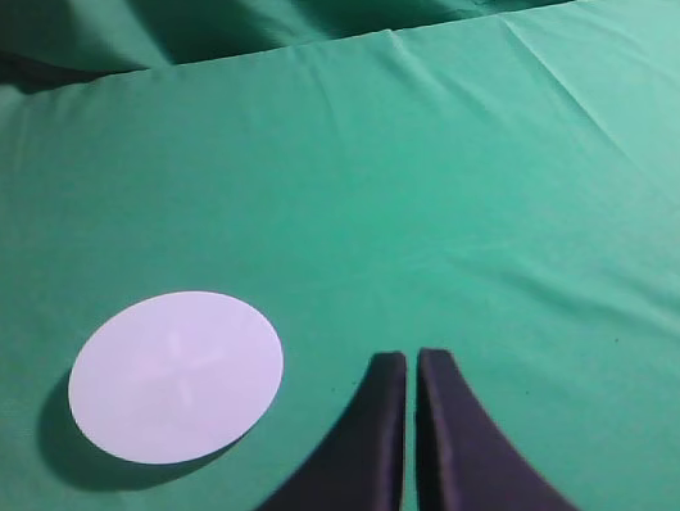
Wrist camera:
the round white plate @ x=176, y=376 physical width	118 millimetres
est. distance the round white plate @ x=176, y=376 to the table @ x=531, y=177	301 millimetres
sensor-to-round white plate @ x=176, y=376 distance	371 millimetres
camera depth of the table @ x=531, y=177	507 millimetres
